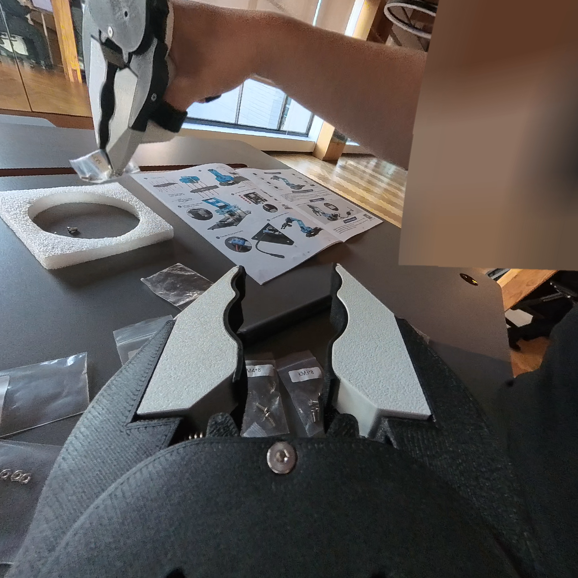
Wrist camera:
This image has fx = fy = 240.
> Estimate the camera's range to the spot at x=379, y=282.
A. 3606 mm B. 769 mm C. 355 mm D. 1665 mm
C. 355 mm
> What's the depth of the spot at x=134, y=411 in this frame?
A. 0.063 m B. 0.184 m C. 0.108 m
A. 0.063 m
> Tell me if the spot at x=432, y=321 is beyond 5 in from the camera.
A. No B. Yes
B. Yes
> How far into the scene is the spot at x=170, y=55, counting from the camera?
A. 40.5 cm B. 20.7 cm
B. 20.7 cm
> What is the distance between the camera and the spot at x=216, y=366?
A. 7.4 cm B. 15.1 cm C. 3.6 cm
A. 7.4 cm
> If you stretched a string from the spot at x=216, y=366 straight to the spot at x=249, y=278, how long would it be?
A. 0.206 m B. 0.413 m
A. 0.206 m
